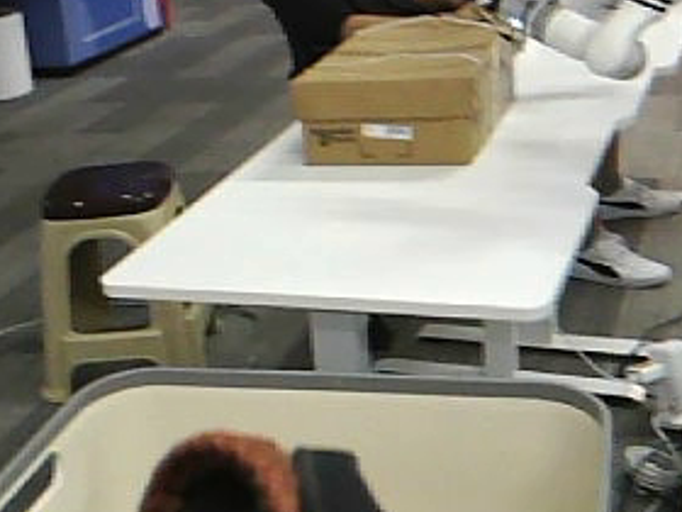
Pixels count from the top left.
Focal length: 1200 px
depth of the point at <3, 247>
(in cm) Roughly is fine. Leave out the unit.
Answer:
411
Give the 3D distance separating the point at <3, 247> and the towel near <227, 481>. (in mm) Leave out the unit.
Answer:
4172
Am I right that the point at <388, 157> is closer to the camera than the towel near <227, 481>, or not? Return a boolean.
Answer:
false
